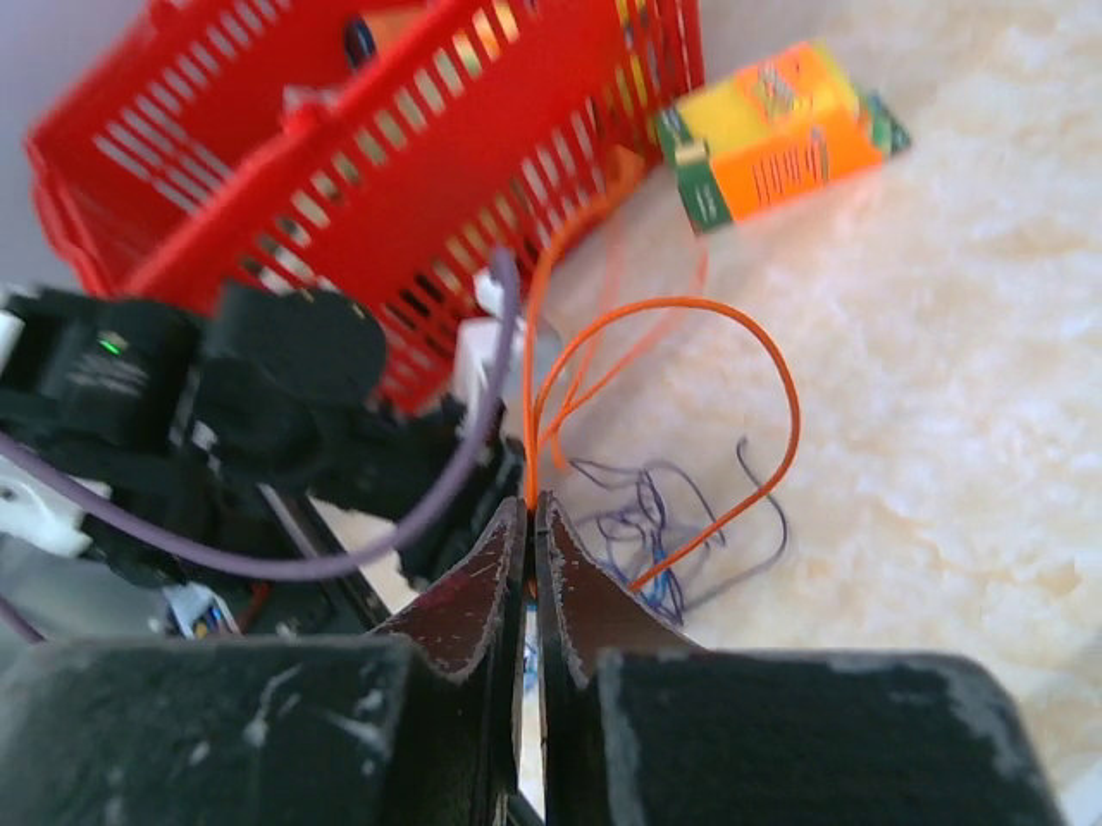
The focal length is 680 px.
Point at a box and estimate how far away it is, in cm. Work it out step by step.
Location: (786, 128)
Endpoints: (675, 170), (865, 93)
Size in pixels = sqrt((865 - 675)^2 + (170 - 93)^2) = 205 px
True size ≈ 12.9 cm
Distance = focal length * true size / size in pixels = 680 * 12.9 / 205 = 42.8 cm
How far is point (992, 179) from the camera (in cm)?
43.6
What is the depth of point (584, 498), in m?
0.455
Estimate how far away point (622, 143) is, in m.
0.510
